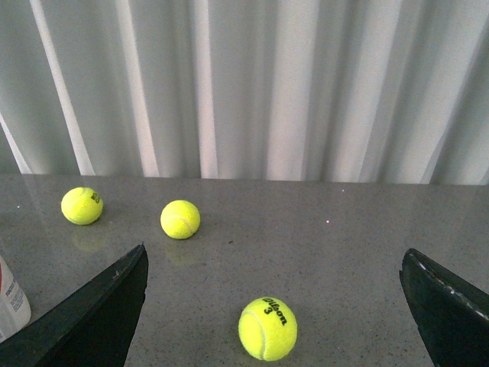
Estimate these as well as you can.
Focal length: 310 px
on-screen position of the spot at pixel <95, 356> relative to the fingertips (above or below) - Below.
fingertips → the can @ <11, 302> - 15.5 inches.
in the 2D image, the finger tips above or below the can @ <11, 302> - Above.
